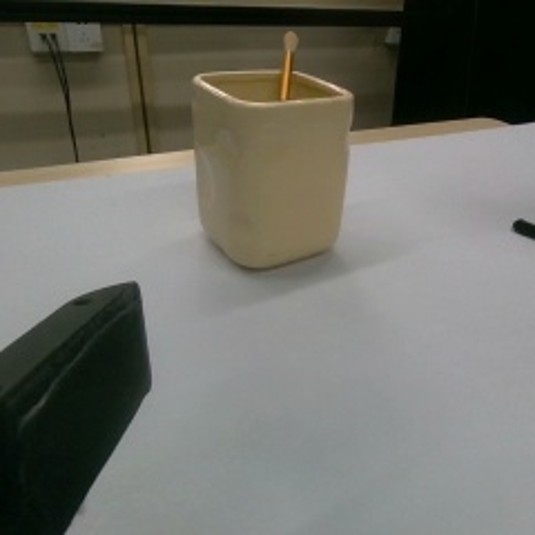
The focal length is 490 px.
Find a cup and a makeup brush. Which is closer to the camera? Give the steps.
Cup: pixel (270, 141), depth ≈ 26.8 cm
Makeup brush: pixel (290, 39), depth ≈ 33.2 cm
Compare the depths: 26.8 < 33.2
Answer: cup
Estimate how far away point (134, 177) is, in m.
0.43
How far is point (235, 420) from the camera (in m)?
0.22
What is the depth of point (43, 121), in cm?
129.9
